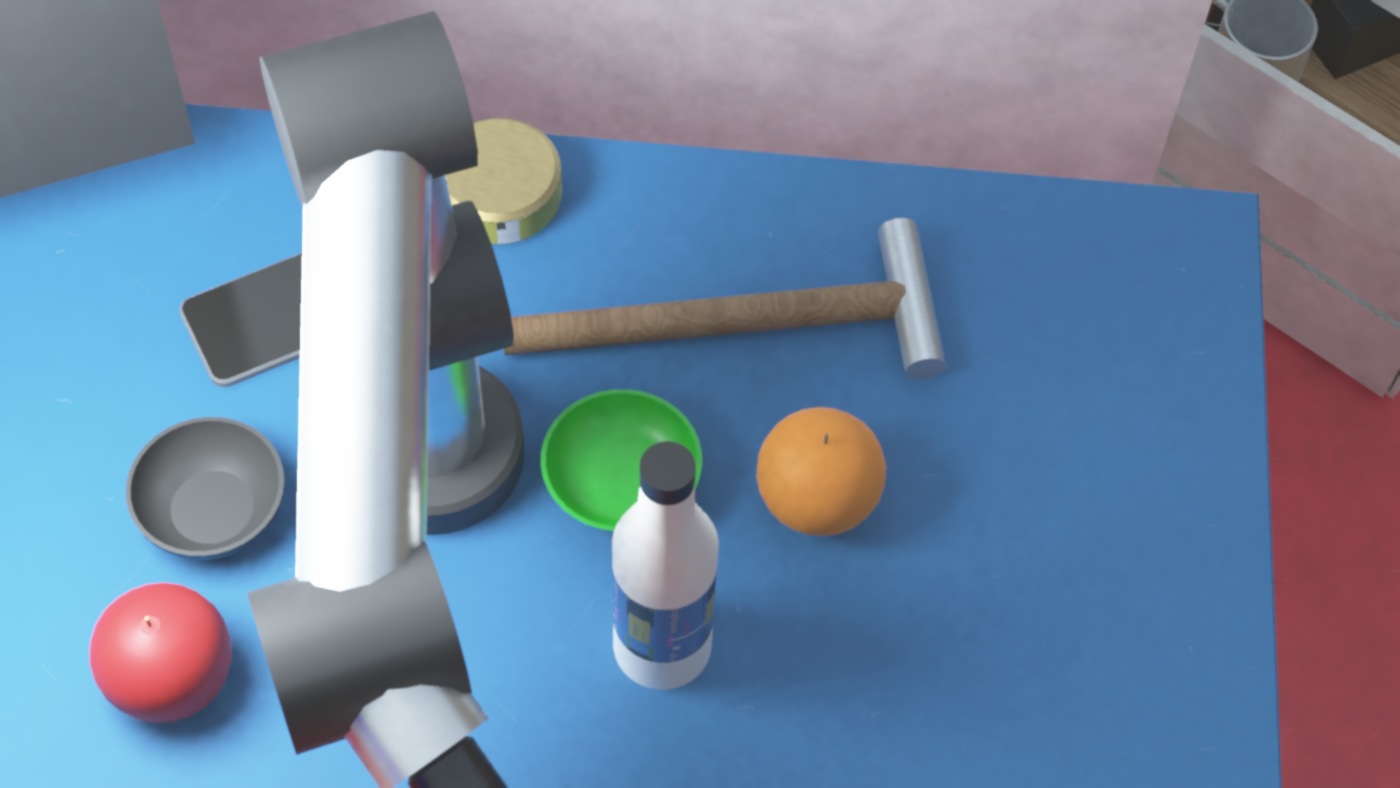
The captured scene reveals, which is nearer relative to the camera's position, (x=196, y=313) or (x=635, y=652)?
(x=635, y=652)

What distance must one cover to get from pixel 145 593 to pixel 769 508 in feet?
1.246

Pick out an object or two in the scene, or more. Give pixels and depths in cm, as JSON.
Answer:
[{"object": "bottle", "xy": [664, 574], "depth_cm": 133.0}]

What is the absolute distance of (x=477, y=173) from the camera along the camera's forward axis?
1.603 metres

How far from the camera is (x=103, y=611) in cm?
147.5

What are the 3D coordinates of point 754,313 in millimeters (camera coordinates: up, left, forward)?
(53, -36, 1567)

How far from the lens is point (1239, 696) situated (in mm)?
1466

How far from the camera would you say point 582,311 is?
5.134 feet

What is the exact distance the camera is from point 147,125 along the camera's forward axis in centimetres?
153.0

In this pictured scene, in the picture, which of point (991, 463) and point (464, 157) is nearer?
point (464, 157)

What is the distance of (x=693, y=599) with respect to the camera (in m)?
1.359

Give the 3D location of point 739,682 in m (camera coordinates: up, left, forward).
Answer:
(-0.176, -0.024, 1.462)

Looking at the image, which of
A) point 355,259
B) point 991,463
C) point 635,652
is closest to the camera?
point 355,259

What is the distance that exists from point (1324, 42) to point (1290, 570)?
561mm

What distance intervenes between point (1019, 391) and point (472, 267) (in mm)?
417

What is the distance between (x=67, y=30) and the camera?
4.693 ft

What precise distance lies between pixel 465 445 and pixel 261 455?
13.7 centimetres

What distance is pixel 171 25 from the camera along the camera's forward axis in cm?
210.1
